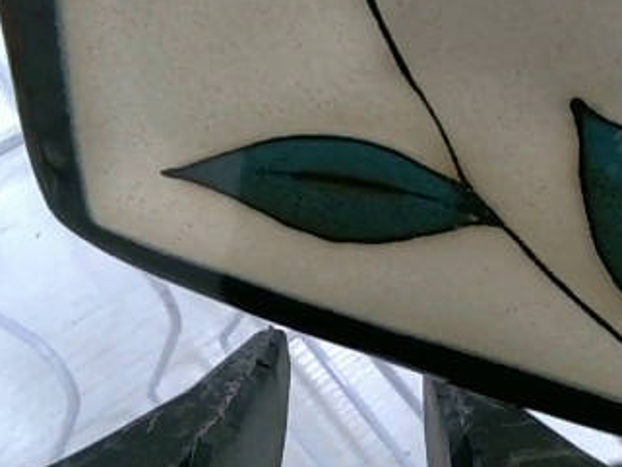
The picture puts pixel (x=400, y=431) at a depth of 0.265 m.
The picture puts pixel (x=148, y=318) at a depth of 0.256 m.
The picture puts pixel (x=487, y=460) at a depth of 0.081 m.
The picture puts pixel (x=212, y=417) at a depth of 0.098 m.
